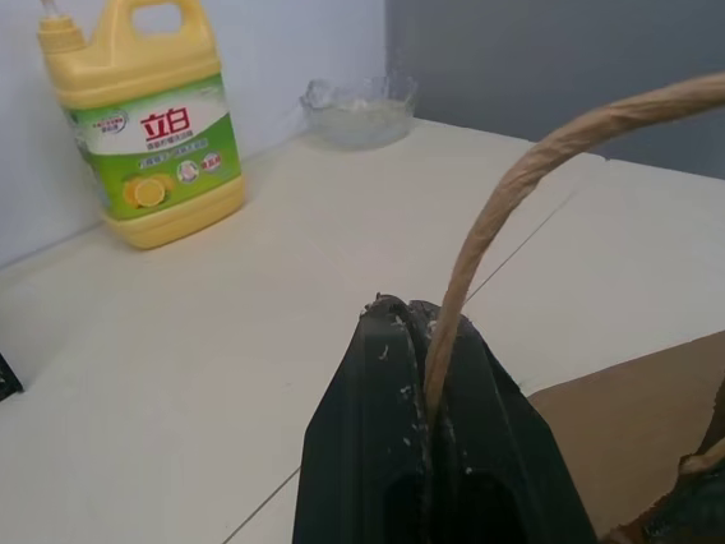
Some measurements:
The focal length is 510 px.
**how far apart the counter near column 250, row 349 and point column 171, row 231
Use a full sentence.**
The actual distance between the counter near column 250, row 349 and point column 171, row 231 is close to 0.204 m.

**Does the counter near column 250, row 349 or the yellow jug near column 141, row 119 sit farther from the camera? Use a full sentence.**
Of the counter near column 250, row 349 and the yellow jug near column 141, row 119, the one with the larger depth is the yellow jug.

**depth of point column 221, row 148
Use a full sentence.**
Point column 221, row 148 lies at roughly 0.522 m from the camera.

**how far away is the yellow jug near column 141, row 119 from point column 221, row 148
Use a full sentence.**
A string stretched from point column 221, row 148 to the yellow jug near column 141, row 119 would measure 0.090 m.

**Need depth of point column 489, row 230 from the camera. Use a full sentence.**
The distance between the lens and point column 489, row 230 is 0.063 m.

**Who's closer to the camera, point column 98, row 448 or point column 164, row 197? Use a full sentence.**
Of point column 98, row 448 and point column 164, row 197, the camera is closer to point column 98, row 448.

**whether point column 116, row 425 is farther from the viewer than point column 171, row 231
Reply YES or NO.**
NO.

